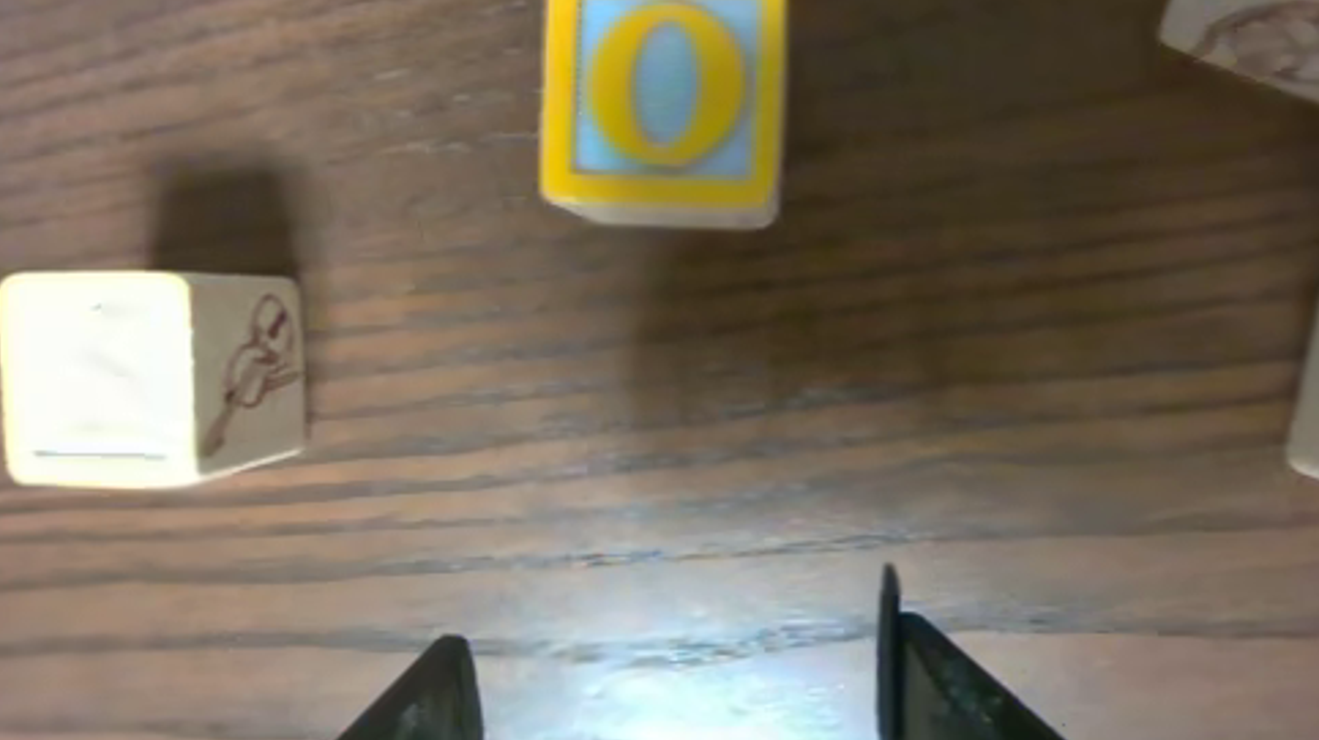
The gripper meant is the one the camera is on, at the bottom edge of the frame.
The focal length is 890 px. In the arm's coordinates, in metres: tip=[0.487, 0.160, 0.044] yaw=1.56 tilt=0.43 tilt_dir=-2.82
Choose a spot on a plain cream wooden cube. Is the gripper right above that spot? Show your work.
Plain cream wooden cube: pixel (146, 380)
Going straight down, the gripper lands at: (708, 592)
Gap right in the picture ≈ -0.075 m
Gap up in the picture ≈ 0.035 m
Picture right, in the arm's axes = (cos(yaw), sin(yaw)) = (cos(1.56), sin(1.56)) = (0.011, 1.000)
Picture up, in the arm's axes = (-sin(yaw), cos(yaw)) = (-1.000, 0.011)
Move = gap right · picture right + gap up · picture up = -0.075 · (0.011, 1.000) + 0.035 · (-1.000, 0.011) = (-0.036, -0.075) m
Target = tip + move = (0.487, 0.160) + (-0.036, -0.075) = (0.451, 0.085) m
Length of the move = √((-0.036)² + (-0.075)²) = 0.083 m
Lined up (within 0.02 m)? 0.083 ≥ 0.02, so no
